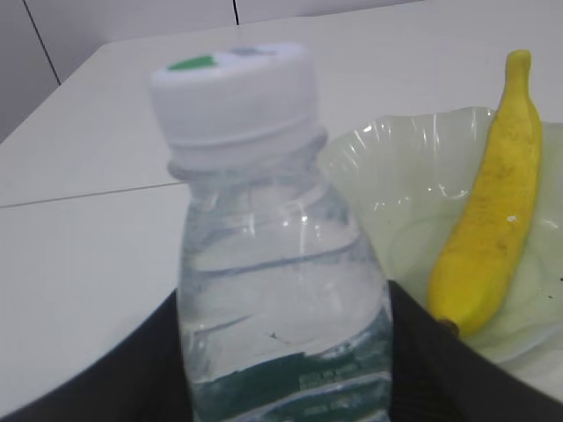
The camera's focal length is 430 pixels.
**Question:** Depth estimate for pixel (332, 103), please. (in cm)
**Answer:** ~51.6 cm.

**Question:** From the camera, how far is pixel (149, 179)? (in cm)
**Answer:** ~41.5 cm.

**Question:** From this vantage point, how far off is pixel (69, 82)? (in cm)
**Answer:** ~70.1 cm.

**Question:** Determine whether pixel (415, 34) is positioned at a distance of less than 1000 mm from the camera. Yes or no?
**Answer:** Yes.

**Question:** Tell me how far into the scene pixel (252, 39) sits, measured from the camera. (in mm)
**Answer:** ~791 mm.

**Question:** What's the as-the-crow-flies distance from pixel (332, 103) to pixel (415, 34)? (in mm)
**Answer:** ~277 mm.

